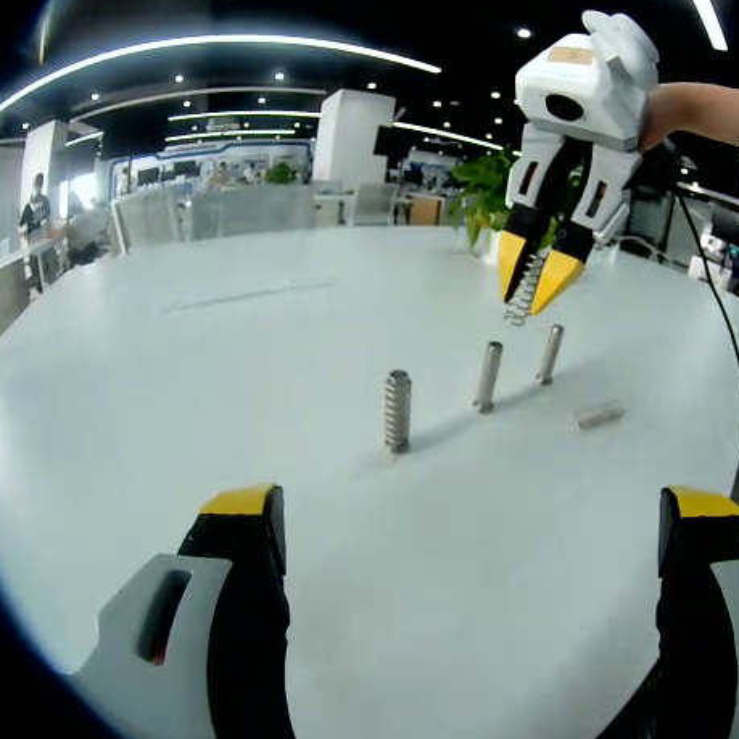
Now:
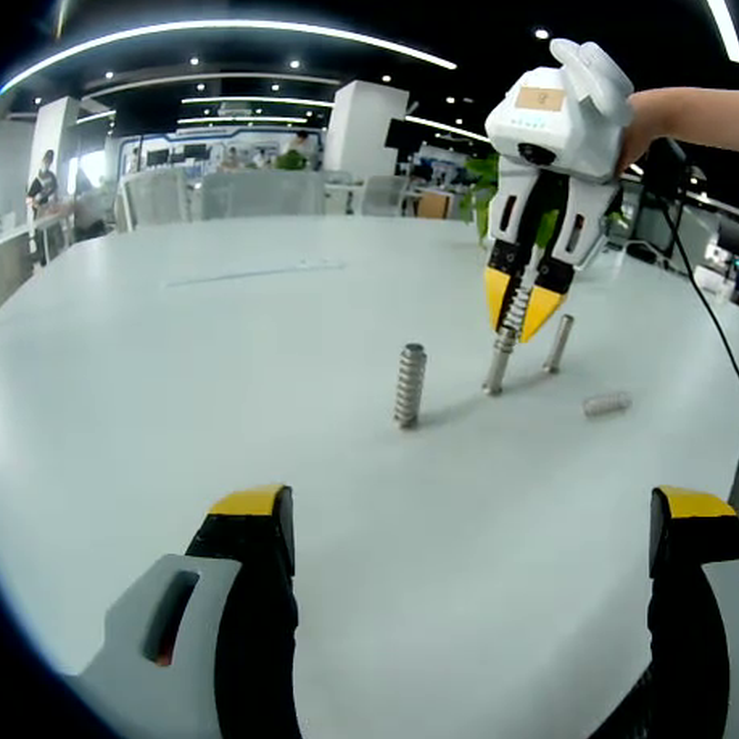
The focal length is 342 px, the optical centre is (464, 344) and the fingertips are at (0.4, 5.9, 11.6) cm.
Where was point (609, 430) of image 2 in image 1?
[604, 441]
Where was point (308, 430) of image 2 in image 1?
[299, 458]
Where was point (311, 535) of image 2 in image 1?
[307, 561]
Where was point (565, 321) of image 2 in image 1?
[556, 330]
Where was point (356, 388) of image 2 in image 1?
[346, 413]
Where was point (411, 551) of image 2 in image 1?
[407, 577]
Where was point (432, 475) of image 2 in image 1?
[425, 500]
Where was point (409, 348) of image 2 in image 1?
[394, 375]
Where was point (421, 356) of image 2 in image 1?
[406, 383]
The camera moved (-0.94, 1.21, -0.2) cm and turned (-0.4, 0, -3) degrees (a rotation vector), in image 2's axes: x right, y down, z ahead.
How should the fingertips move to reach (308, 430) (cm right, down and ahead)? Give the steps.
Same point in image 1: (299, 458)
Lens distortion: too large to triangulate
Depth by eye ≈ 19.5 cm
Right of the camera ≈ -9.9 cm
Down from the camera ≈ 5.4 cm
From the fingertips = (right, down, depth) − fingertips = (-9.9, 5.4, 19.5) − (0.4, 5.9, 11.6) = (-10.3, -0.5, 7.9) cm
Would closing now pinch that exact spot? no
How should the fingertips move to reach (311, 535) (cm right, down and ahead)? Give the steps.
Same point in image 1: (307, 561)
Lens distortion: too large to triangulate
Depth by eye ≈ 13.2 cm
Right of the camera ≈ -7.3 cm
Down from the camera ≈ 9.1 cm
From the fingertips = (right, down, depth) − fingertips = (-7.3, 9.1, 13.2) − (0.4, 5.9, 11.6) = (-7.7, 3.2, 1.6) cm
Would closing now pinch that exact spot? no
